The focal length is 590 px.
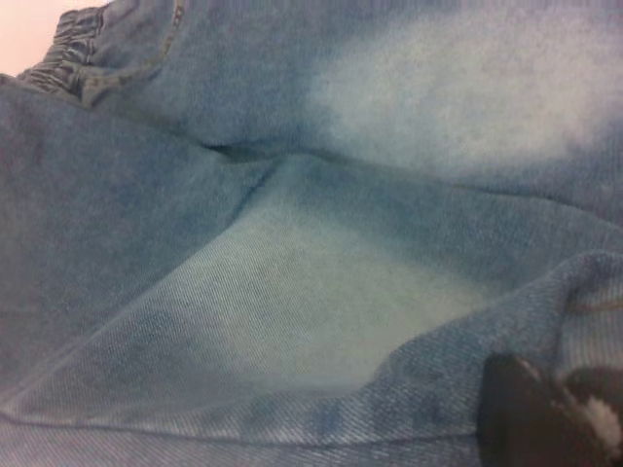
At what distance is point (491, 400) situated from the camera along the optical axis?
0.365ft

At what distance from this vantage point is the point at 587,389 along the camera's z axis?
4.39 inches

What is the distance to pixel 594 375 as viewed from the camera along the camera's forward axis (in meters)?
0.113

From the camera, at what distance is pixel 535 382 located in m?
0.109

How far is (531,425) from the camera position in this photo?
3.74 inches
